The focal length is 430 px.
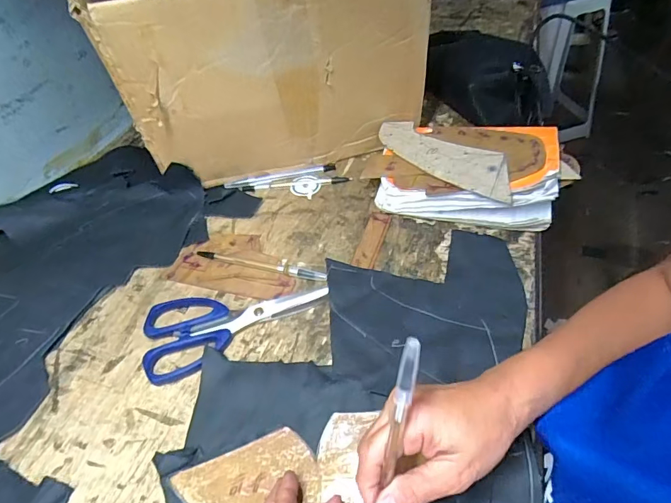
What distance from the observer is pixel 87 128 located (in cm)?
64.3

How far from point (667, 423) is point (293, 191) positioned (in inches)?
17.17

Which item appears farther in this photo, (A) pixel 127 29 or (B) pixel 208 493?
(A) pixel 127 29

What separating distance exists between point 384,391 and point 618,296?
20.8cm

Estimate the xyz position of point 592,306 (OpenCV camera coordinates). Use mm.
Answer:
(211, 45, 343)

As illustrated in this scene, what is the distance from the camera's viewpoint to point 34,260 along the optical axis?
0.492 metres

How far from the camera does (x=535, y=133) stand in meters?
0.476

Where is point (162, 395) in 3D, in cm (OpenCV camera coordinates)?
(-15.0, 12.5, 39.0)

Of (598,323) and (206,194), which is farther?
(206,194)

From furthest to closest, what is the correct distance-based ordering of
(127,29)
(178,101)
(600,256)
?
(600,256)
(178,101)
(127,29)

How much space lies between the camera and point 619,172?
1.589m

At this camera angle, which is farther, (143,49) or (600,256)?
(600,256)

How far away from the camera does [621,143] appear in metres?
1.629

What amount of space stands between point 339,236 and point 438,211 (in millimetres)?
116

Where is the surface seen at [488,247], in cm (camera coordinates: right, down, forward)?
(16.8, -0.5, 45.9)

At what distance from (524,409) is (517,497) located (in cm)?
7.4

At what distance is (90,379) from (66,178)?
31.7cm

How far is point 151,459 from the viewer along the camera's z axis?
352 millimetres

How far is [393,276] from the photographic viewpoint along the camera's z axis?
0.445 meters

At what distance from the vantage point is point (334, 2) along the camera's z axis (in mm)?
417

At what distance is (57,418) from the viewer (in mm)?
386

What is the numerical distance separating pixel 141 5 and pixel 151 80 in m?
0.069

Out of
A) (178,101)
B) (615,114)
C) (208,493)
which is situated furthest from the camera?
(615,114)
